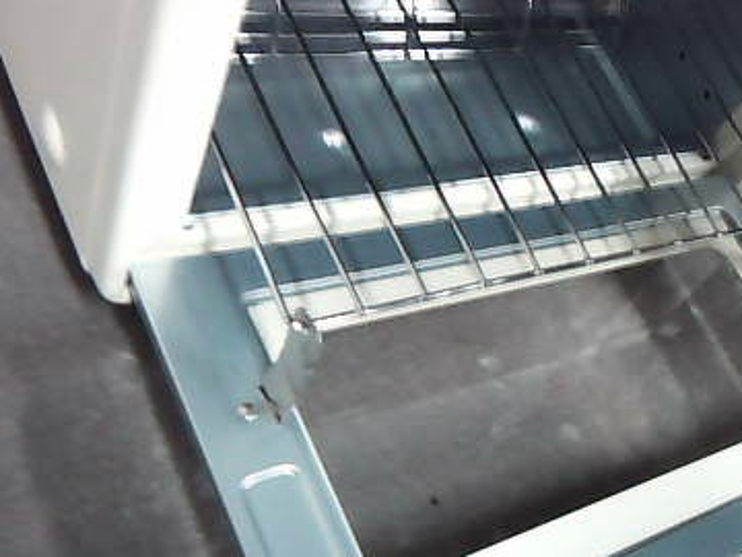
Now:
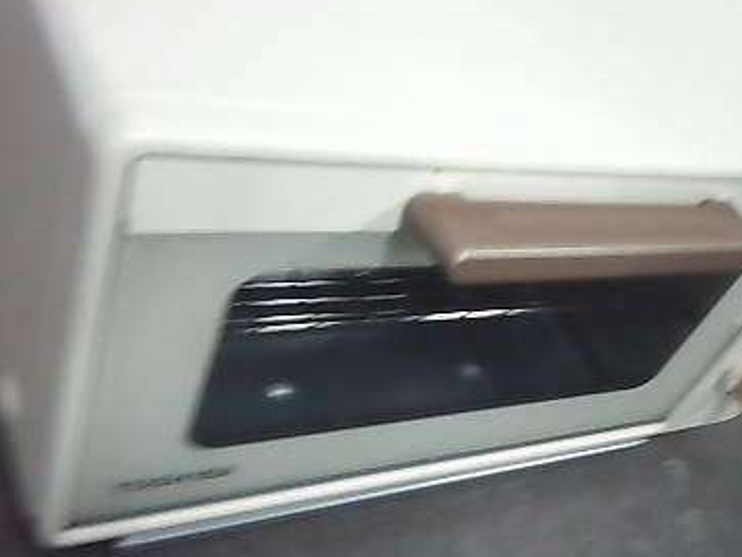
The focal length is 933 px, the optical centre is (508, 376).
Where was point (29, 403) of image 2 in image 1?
[77, 136]
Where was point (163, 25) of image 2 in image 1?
out of view
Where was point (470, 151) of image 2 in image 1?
out of view
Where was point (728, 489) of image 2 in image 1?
out of view
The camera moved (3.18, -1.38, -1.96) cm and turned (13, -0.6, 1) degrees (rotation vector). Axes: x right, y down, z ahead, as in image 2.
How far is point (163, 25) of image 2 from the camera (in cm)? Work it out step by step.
Match in image 1: out of view, so can't triangulate
Depth ≈ 23.6 cm
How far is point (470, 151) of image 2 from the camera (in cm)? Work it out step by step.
Match in image 1: out of view, so can't triangulate
Depth ≈ 26.1 cm
